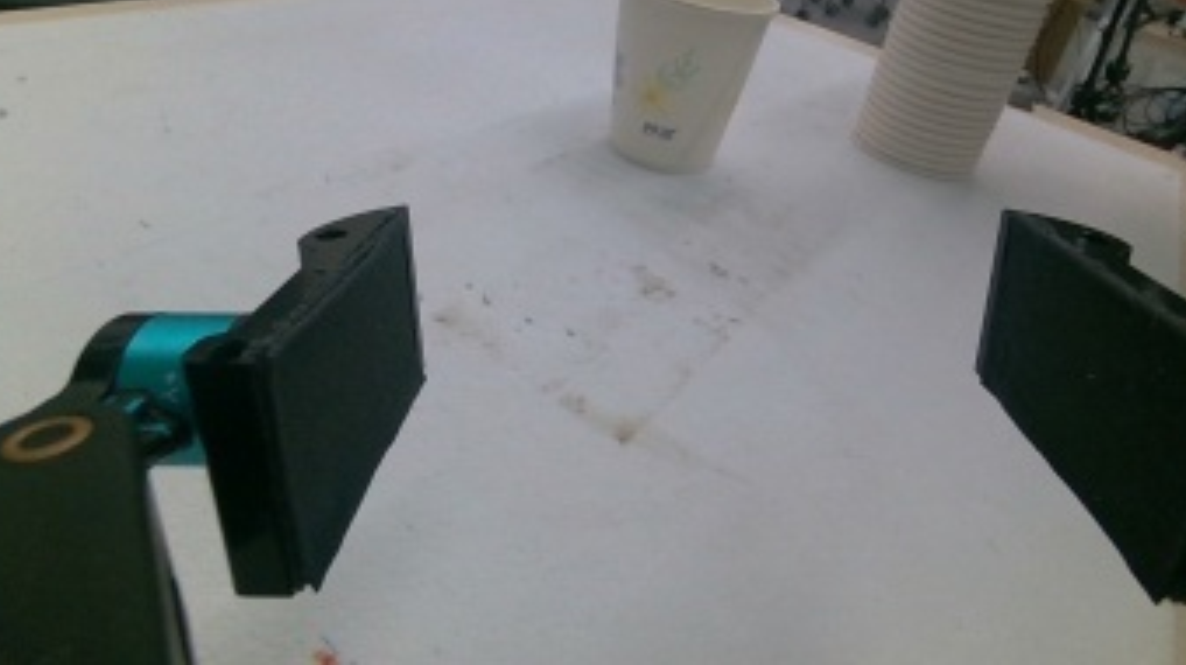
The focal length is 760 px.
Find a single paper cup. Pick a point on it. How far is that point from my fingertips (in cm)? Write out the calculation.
Where the fingertips would meet: at (698, 294), depth ≈ 11.4 cm
Single paper cup: at (690, 64), depth ≈ 32.4 cm
Ahead = object depth − fingertip depth = 32.4 − 11.4 = 21.0 cm
Right of the fingertips ≈ 1.5 cm
Down from the fingertips ≈ -8.4 cm
Straight-line distance = √(ahead² + right² + down²) = √(21.0² + 1.5² + (-8.4)²) = 22.7 cm
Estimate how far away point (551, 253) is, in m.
0.282
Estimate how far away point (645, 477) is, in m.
0.201
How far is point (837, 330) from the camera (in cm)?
27.6
